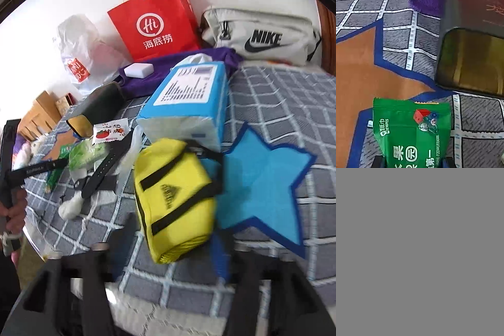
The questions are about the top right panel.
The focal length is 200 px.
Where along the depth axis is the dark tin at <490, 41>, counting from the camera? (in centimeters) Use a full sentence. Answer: Along the camera's viewing axis, the dark tin at <490, 41> is 12.3 cm out.
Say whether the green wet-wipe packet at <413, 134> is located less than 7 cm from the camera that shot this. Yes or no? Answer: no
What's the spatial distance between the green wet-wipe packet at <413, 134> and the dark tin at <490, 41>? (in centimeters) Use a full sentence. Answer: The distance separating the green wet-wipe packet at <413, 134> and the dark tin at <490, 41> is roughly 7.9 cm.
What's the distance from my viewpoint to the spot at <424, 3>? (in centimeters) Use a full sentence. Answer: Looking through the camera, the spot at <424, 3> is about 22.5 cm away.
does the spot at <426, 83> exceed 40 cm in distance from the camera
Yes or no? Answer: no
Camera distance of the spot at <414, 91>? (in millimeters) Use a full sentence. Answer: Looking through the camera, the spot at <414, 91> is about 157 mm away.
